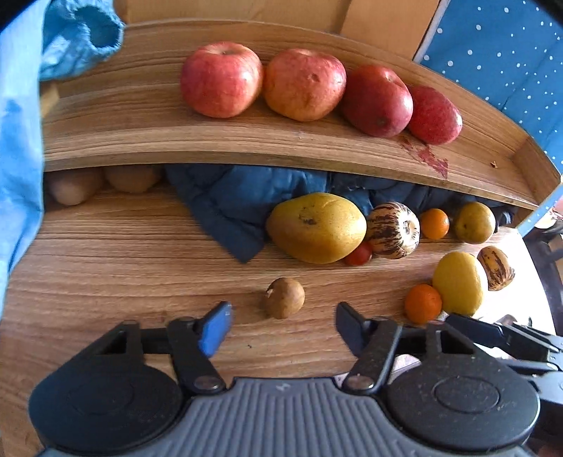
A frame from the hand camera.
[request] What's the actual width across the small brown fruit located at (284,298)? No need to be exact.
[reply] 29 mm.
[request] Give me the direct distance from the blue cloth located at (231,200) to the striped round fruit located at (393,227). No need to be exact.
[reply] 125 mm.
